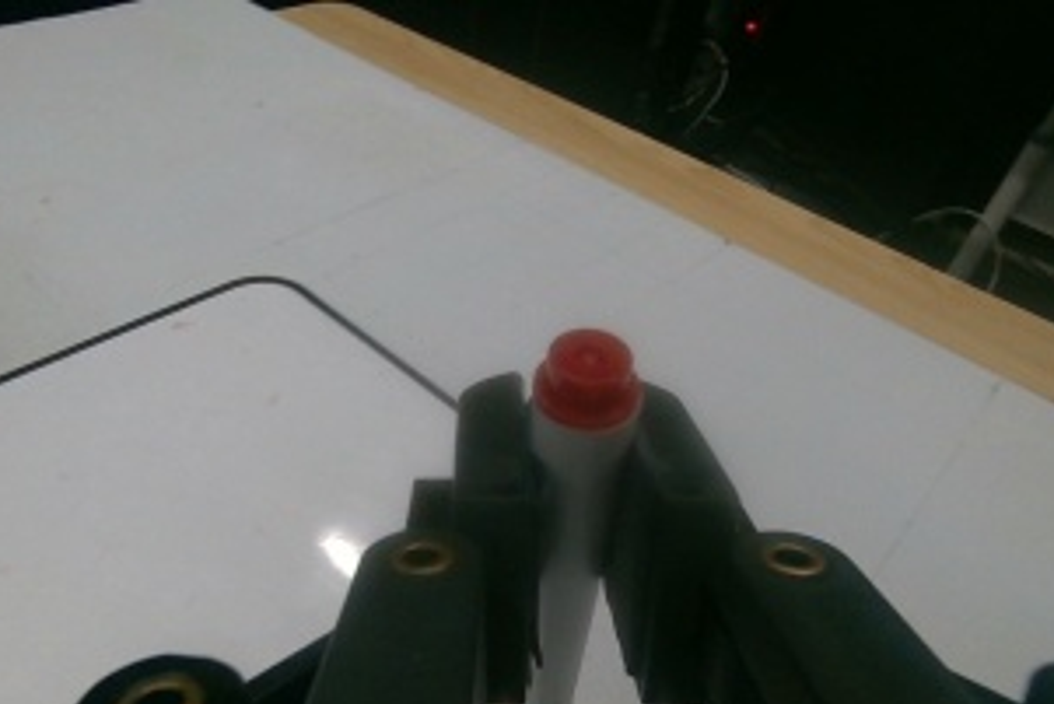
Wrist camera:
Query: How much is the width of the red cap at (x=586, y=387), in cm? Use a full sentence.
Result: A grasp on the red cap at (x=586, y=387) requires a jaw opening of about 1cm.
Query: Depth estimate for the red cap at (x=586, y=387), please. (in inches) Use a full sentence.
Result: Along the camera's viewing axis, the red cap at (x=586, y=387) is 3in out.
